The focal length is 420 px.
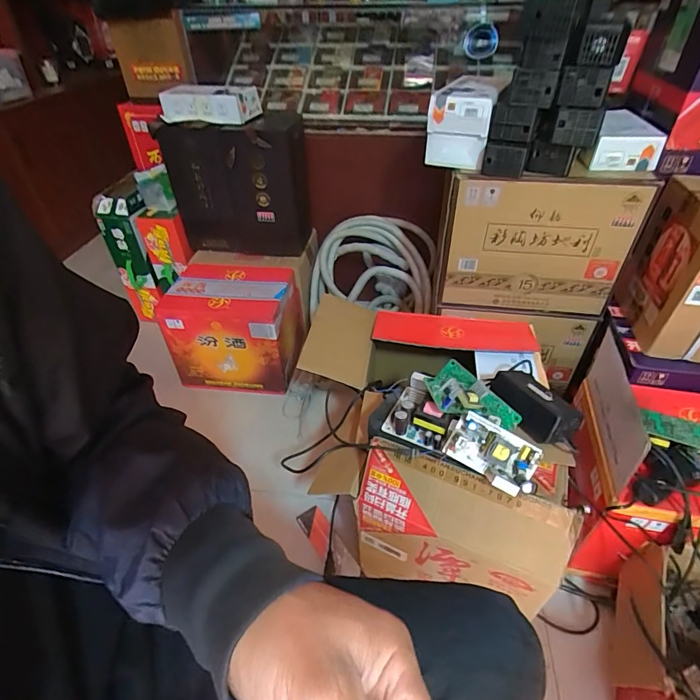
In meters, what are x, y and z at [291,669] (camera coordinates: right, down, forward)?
(-0.025, 0.137, 0.181)

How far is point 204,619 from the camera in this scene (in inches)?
8.44

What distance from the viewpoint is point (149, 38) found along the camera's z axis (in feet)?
3.599

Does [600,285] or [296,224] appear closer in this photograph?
[600,285]

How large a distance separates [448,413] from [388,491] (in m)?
0.159

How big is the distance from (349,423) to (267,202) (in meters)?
0.640

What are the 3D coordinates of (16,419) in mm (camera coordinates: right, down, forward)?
(-185, 38, 234)

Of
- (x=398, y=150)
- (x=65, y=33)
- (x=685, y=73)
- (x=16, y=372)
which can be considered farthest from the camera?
(x=65, y=33)

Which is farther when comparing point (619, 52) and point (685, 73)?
point (685, 73)

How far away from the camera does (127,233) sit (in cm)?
123.8

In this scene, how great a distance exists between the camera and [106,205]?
1202 mm

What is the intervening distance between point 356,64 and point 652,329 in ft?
3.241

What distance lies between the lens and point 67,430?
26.2 cm

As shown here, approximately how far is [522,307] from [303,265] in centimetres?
62.9

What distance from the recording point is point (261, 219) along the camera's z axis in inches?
46.27

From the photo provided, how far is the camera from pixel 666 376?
837 millimetres

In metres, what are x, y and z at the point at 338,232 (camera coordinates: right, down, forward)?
(-0.035, -0.363, 1.298)

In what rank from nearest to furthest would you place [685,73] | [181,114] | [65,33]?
1. [685,73]
2. [181,114]
3. [65,33]

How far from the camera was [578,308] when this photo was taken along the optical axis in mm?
974

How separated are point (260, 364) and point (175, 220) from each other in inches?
19.43

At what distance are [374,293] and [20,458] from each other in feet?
4.279

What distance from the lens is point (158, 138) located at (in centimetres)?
108.8

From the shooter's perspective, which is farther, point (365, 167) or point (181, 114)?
point (365, 167)
